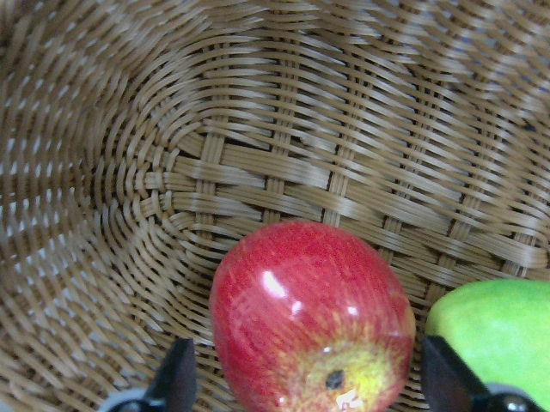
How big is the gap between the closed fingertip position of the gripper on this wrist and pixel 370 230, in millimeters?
69

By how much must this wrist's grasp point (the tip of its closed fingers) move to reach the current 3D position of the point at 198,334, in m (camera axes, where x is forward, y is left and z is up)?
(0.041, 0.052, -0.006)

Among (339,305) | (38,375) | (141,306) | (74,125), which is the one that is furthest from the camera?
(141,306)

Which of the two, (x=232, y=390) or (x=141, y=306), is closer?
(x=232, y=390)

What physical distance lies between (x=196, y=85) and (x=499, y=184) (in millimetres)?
154

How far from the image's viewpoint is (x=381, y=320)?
0.131 metres

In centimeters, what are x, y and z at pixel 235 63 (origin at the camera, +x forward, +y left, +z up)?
(18.2, 2.0, 6.4)

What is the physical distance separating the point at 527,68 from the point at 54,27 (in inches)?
7.49

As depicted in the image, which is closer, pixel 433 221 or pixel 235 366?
pixel 235 366

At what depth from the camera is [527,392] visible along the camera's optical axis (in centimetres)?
14.1

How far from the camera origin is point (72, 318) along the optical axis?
170mm

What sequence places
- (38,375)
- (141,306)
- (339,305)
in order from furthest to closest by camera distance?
(141,306) → (38,375) → (339,305)

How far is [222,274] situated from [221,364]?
0.107 ft

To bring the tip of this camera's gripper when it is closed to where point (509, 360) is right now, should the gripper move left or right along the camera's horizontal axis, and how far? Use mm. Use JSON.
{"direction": "right", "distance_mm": 74}

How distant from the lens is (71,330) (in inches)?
6.62

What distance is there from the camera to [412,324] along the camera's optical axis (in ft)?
0.473

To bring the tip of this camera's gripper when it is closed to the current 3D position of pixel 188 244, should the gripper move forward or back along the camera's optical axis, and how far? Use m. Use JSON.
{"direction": "forward", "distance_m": 0.034}

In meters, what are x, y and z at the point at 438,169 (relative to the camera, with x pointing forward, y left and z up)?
(0.195, -0.078, 0.017)

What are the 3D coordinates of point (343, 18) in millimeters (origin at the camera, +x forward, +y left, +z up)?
(173, -27, 81)

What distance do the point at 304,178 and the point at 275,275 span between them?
0.070m

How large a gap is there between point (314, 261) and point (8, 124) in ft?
0.402

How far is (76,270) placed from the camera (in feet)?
0.586

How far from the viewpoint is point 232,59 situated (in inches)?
7.09

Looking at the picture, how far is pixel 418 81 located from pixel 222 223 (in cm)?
11.7

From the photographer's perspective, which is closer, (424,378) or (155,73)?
(424,378)

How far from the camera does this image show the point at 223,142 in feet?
0.613

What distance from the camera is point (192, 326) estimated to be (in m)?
0.198
